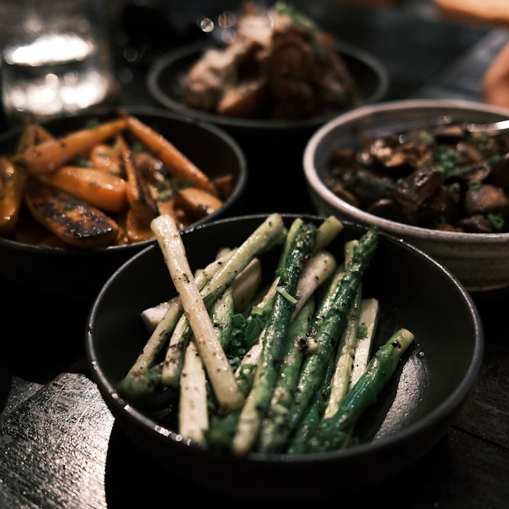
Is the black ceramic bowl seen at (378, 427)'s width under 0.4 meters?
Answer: Yep.
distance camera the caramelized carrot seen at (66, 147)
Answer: 0.521 meters.
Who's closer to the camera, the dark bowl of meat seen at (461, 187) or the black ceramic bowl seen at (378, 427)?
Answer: The black ceramic bowl.
